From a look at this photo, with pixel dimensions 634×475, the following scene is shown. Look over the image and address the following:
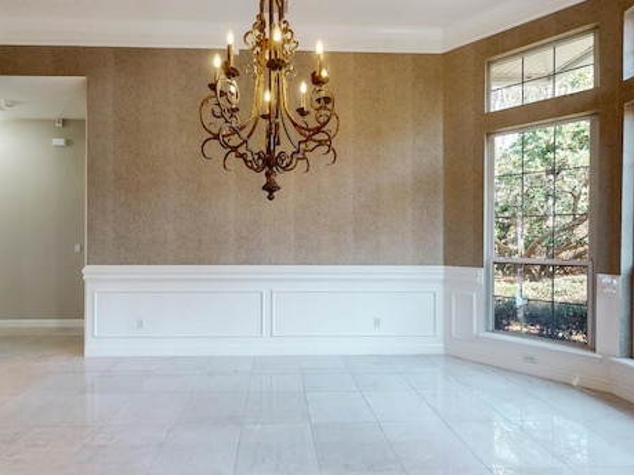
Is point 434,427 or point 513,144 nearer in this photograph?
point 434,427

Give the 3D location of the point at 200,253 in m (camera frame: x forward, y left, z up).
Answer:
(4.40, 1.24, -0.17)

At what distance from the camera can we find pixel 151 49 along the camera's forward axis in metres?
4.33

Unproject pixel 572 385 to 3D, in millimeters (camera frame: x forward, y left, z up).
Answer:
(3779, -2168, -1270)

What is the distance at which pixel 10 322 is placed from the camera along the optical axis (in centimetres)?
553

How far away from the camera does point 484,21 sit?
4.37 metres

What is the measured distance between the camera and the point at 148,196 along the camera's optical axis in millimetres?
4321

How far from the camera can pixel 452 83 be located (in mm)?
4611

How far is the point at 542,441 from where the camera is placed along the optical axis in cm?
272

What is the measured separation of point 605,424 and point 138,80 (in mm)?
4996

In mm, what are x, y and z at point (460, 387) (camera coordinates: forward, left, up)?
(3657, -1200, -1265)

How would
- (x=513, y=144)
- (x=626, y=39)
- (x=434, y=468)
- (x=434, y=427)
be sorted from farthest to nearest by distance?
(x=513, y=144)
(x=626, y=39)
(x=434, y=427)
(x=434, y=468)

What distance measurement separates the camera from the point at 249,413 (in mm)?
2976

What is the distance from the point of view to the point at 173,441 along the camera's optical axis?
8.33ft

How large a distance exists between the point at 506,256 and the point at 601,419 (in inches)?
63.9

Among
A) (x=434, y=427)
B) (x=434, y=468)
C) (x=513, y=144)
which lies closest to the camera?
(x=434, y=468)

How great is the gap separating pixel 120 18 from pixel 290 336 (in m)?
3.75

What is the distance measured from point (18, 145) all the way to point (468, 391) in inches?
247

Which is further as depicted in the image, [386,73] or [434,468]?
[386,73]

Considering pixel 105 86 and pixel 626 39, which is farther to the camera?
pixel 105 86

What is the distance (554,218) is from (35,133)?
637 cm

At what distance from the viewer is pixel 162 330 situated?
4353 mm

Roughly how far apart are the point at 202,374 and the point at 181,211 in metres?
1.68
